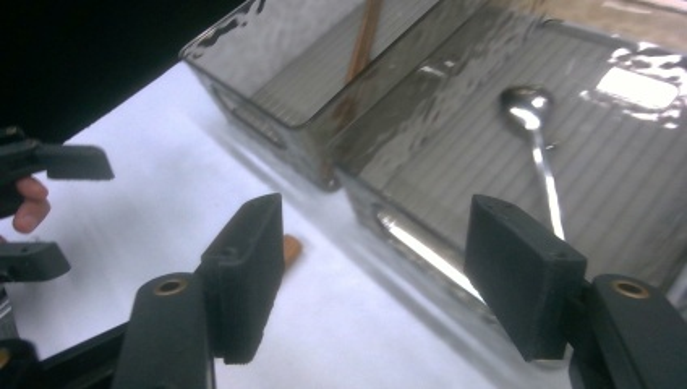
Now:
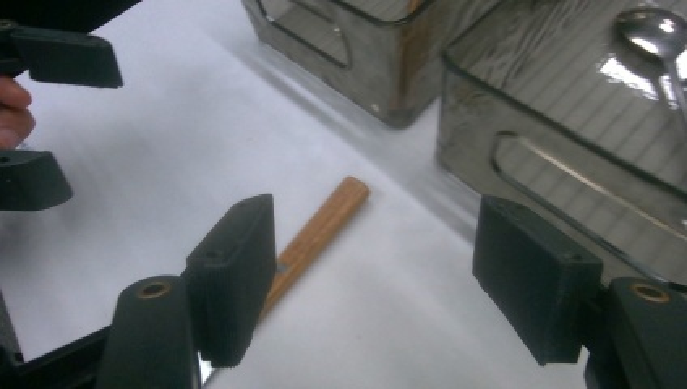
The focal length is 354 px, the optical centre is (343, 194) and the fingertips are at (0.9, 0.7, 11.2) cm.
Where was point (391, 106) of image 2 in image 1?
[321, 175]
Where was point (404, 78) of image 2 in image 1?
[321, 158]
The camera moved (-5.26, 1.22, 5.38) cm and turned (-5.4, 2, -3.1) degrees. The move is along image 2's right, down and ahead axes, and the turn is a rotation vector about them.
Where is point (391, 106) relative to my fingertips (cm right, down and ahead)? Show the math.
Same point in image 1: (321, 175)
Lens distortion: small
With the camera's turn undone = (321, 175) rotated by (5.4, -2, 3.1) degrees = (310, 140)
Parallax in x = 310 - 391 = -81 px
Pixels from centre = 310 - 343 = -33 px
Depth = (focal length × move right - pixels from centre × move ahead) / parallax = (354 × (-5.26) - (-33) × 5.38) / (-81) = (-1862.04 - (-177.54)) / (-81) = -1684.5 / (-81) = 20.8 cm
Right of the camera = (x - centre x) × depth / focal length = (391 - 343) × 20.8 / 354 = 2.8 cm
Down from the camera = (y - centre y) × depth / focal length = (106 - 194) × 20.8 / 354 = -5.2 cm
Offset = (right, down, depth) - fingertips = (2.8, -5.2, 20.8) - (0.9, 0.7, 11.2) = (1.9, -5.9, 9.6) cm
Would closing now pinch that exact spot? no
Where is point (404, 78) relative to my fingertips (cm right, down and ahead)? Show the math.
Same point in image 1: (321, 158)
Lens distortion: small
With the camera's turn undone = (321, 158) rotated by (5.4, -2, 3.1) degrees = (311, 122)
Parallax in x = 311 - 404 = -93 px
Pixels from centre = 311 - 343 = -32 px
Depth = (focal length × move right - pixels from centre × move ahead) / parallax = (354 × (-5.26) - (-32) × 5.38) / (-93) = (-1862.04 - (-172.16)) / (-93) = -1689.88 / (-93) = 18.2 cm
Right of the camera = (x - centre x) × depth / focal length = (404 - 343) × 18.2 / 354 = 3.1 cm
Down from the camera = (y - centre y) × depth / focal length = (78 - 194) × 18.2 / 354 = -6.0 cm
Offset = (right, down, depth) - fingertips = (3.1, -6.0, 18.2) - (0.9, 0.7, 11.2) = (2.2, -6.7, 7.0) cm
Would closing now pinch that exact spot? no
